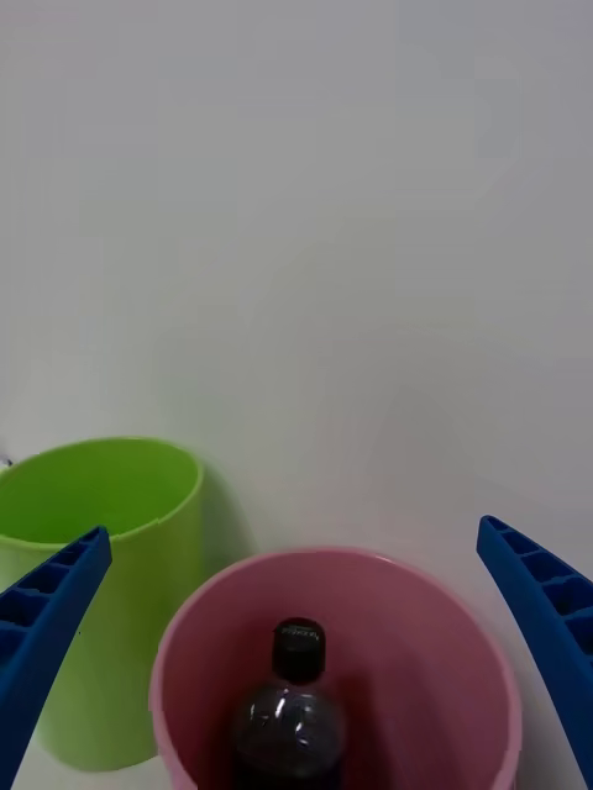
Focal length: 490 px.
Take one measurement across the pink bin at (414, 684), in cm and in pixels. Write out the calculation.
Real size ≈ 16.3 cm
Edges: (153, 669), (509, 669)
Size in the image = 509 - 153 = 356 px
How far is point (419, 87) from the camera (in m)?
0.231
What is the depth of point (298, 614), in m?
0.311
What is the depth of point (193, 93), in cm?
33.2
